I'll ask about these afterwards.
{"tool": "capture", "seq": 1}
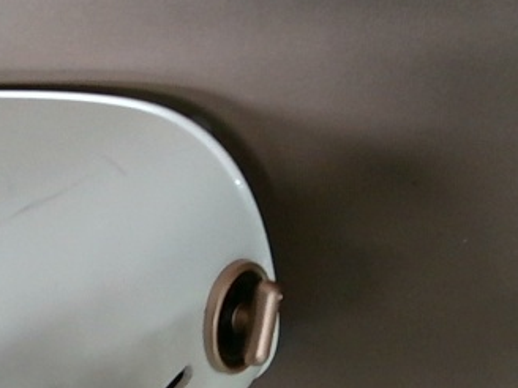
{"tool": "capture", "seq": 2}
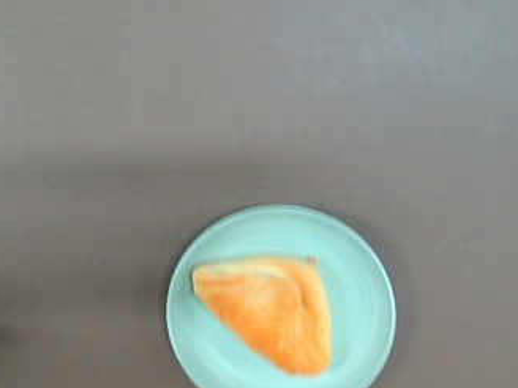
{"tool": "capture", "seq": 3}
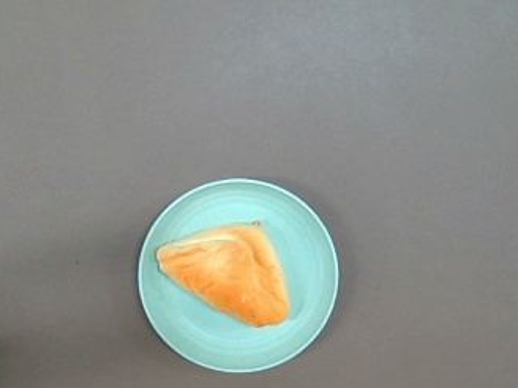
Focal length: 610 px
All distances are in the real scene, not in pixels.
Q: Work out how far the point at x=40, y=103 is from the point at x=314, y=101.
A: About 10.7 inches
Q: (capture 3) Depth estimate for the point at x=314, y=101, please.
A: About 24.0 inches
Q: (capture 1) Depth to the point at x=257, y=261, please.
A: About 8.5 inches
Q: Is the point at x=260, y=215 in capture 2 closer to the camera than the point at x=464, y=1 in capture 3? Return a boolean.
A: True
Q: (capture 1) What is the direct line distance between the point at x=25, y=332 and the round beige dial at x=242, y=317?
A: About 3.2 inches
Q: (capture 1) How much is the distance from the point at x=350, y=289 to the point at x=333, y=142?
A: About 2.3 inches
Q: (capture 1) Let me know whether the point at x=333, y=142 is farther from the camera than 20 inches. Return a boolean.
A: False
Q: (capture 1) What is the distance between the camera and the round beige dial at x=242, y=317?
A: About 8.0 inches
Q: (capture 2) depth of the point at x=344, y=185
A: About 20.8 inches
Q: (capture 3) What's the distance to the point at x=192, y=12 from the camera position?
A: About 23.5 inches
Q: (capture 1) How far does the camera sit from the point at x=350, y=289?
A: About 9.1 inches
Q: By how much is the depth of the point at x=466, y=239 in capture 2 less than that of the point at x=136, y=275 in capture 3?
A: 3.6 inches
